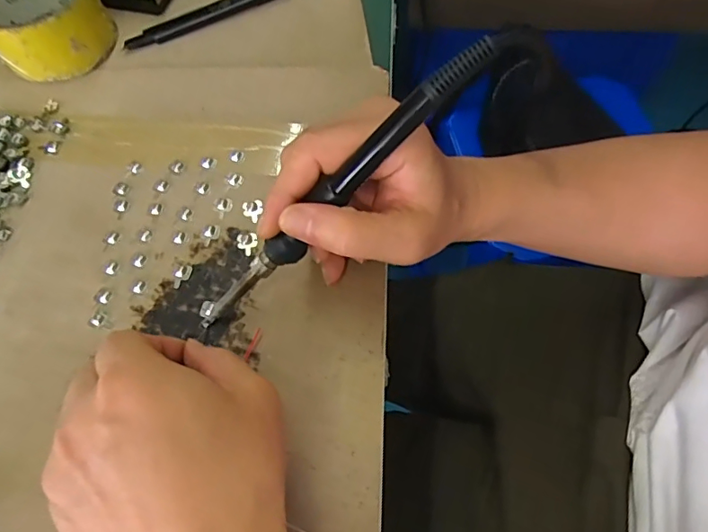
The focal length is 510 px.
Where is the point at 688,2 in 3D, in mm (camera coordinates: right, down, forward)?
(681, -537, 1040)

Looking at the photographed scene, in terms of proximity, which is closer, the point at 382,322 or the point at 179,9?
the point at 382,322

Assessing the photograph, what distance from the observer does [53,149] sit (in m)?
0.358

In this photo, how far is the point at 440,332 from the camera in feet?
1.698

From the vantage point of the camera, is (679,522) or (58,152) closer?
(679,522)

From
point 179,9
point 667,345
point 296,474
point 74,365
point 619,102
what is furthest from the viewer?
point 619,102

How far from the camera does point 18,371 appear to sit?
0.293 metres

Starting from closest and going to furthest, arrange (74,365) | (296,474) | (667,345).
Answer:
(296,474)
(74,365)
(667,345)

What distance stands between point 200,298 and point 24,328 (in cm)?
10.5

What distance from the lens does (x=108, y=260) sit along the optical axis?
0.320m

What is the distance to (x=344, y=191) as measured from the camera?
0.801ft

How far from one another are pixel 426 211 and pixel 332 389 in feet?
0.361

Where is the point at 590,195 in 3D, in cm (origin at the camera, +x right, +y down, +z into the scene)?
(14.3, -4.3, 30.8)

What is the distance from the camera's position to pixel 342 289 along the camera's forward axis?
1.003 ft

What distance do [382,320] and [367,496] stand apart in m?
0.094

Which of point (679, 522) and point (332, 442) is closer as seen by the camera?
point (332, 442)

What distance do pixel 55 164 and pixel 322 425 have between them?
25.7 cm

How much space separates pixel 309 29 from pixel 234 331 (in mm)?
242

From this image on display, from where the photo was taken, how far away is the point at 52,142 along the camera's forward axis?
36.0 centimetres

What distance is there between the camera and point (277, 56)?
0.387m

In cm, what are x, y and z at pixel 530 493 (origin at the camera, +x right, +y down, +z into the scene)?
(13.6, 17.5, 39.2)

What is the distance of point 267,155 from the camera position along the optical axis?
35.2 centimetres

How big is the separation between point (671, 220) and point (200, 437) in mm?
310
